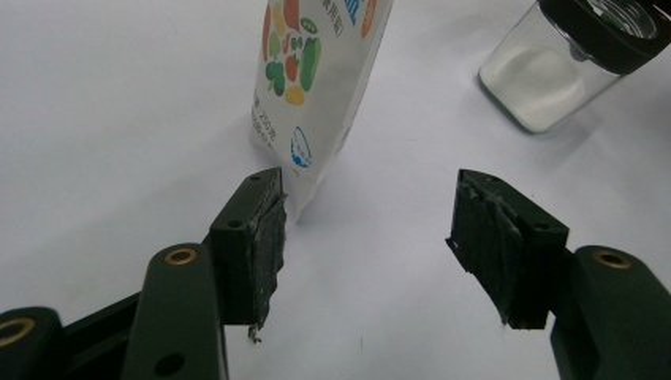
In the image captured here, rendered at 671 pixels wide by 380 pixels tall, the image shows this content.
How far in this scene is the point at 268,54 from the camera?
14.8 cm

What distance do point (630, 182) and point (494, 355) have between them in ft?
0.66

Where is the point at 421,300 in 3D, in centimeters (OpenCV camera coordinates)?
(4.3, 5.5, 17.3)

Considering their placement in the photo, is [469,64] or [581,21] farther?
[469,64]

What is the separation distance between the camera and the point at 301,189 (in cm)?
15.8

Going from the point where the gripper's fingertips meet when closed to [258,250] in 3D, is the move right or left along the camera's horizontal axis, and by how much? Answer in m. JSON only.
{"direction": "left", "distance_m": 0.027}

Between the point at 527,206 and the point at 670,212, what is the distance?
0.28m

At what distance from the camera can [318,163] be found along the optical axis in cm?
13.6

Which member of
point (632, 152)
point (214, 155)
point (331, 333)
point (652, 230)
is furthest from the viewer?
point (632, 152)

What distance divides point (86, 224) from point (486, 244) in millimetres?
156

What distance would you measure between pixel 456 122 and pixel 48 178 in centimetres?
23.5

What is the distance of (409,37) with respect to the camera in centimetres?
27.4

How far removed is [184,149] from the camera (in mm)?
174

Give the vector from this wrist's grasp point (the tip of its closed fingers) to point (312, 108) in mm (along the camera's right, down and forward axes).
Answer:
(-18, -38, 16)

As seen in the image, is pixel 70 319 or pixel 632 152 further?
pixel 632 152

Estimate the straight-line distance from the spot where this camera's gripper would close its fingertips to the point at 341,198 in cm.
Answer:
7.4

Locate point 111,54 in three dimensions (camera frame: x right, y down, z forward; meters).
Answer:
(-0.124, -0.075, 0.189)

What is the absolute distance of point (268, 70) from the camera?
0.495 ft

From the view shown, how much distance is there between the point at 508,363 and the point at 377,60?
20.5cm

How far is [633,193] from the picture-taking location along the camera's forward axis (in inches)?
10.31

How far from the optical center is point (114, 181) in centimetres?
15.7

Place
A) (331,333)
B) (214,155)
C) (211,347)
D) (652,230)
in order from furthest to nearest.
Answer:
(652,230) > (214,155) > (331,333) > (211,347)

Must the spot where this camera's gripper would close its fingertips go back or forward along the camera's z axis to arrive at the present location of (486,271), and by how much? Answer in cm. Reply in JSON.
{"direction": "back", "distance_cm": 2.6}

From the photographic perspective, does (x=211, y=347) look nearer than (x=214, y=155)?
Yes

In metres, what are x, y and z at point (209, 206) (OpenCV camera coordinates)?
(-0.060, 0.008, 0.164)

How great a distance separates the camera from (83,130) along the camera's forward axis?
164 millimetres

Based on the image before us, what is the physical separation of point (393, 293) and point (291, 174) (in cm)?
7.7
